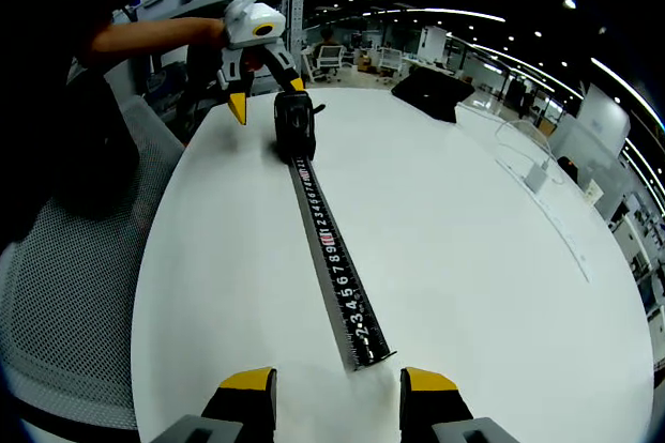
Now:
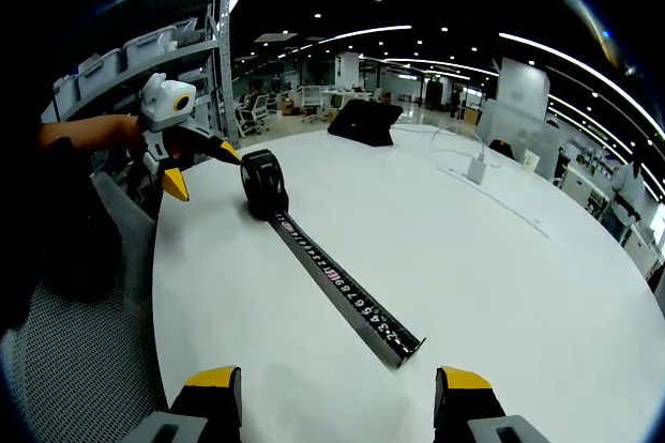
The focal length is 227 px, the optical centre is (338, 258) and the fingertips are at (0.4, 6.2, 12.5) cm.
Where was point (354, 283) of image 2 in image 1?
[347, 255]
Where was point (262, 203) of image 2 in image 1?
[288, 145]
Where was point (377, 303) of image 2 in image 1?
[361, 287]
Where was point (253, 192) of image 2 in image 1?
[280, 131]
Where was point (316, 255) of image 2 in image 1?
[320, 212]
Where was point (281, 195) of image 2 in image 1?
[309, 140]
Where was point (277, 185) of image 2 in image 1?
[306, 129]
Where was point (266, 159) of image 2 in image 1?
[299, 101]
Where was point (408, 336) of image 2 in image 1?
[379, 340]
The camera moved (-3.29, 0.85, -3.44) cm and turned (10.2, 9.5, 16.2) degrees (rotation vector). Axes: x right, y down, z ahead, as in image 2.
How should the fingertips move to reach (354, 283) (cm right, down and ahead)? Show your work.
In image 1: (347, 255)
Lens distortion: small
Corrected for the turn = (347, 255) rotated by (-10.2, -9.5, -16.2) degrees = (314, 298)
Disparity in x = 314 - 354 = -40 px
Pixels from centre = 314 - 338 = -24 px
Depth = (focal length × move right - pixels from centre × move ahead) / disparity = (227 × (-3.29) - (-24) × (-3.44)) / (-40) = (-746.83 - 82.56) / (-40) = -829.39 / (-40) = 20.7 cm
Right of the camera = (x - centre x) × depth / focal length = (354 - 338) × 20.7 / 227 = 1.5 cm
Down from the camera = (y - centre y) × depth / focal length = (283 - 258) × 20.7 / 227 = 2.3 cm
Offset = (right, down, depth) - fingertips = (1.5, 2.3, 20.7) - (0.4, 6.2, 12.5) = (1.1, -3.9, 8.2) cm
Between the fingers? no
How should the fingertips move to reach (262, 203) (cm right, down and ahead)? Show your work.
In image 1: (288, 145)
Lens distortion: too large to triangulate
Depth by eye ≈ 28.6 cm
Right of the camera ≈ -10.2 cm
Down from the camera ≈ -7.3 cm
Offset = (right, down, depth) - fingertips = (-10.2, -7.3, 28.6) - (0.4, 6.2, 12.5) = (-10.6, -13.5, 16.1) cm
Between the fingers? no
